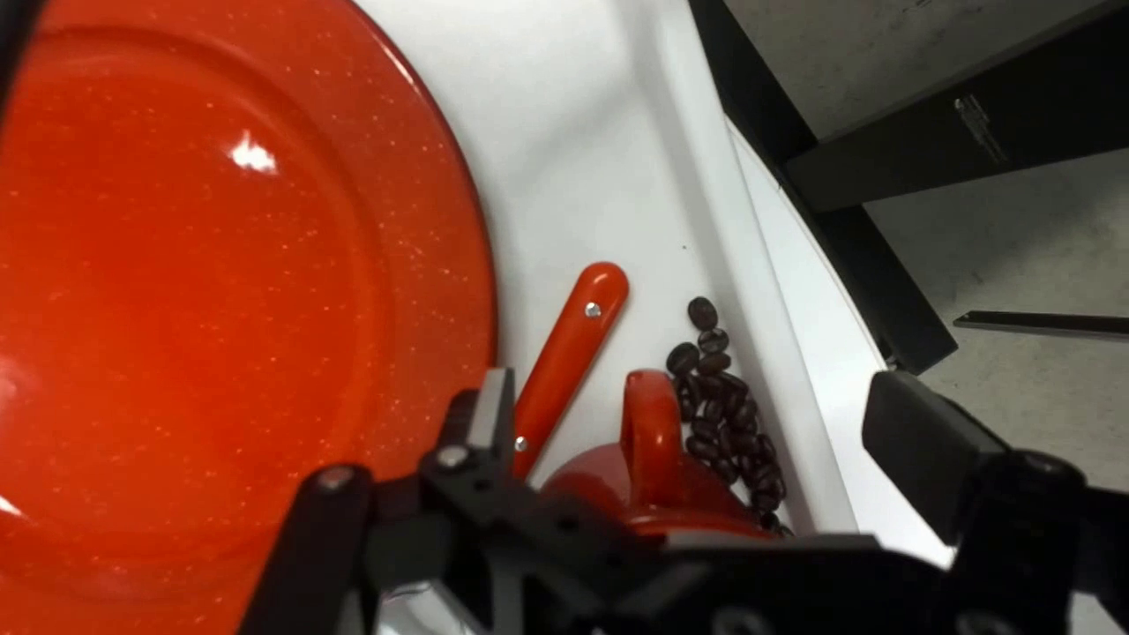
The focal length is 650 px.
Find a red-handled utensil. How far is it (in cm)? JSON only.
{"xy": [569, 366], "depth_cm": 21.3}
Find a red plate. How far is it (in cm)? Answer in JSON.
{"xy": [221, 265], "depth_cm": 21.8}
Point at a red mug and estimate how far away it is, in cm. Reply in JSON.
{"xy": [653, 477], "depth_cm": 15.1}
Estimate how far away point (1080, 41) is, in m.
0.373
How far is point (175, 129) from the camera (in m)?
0.214
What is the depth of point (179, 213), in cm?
21.7
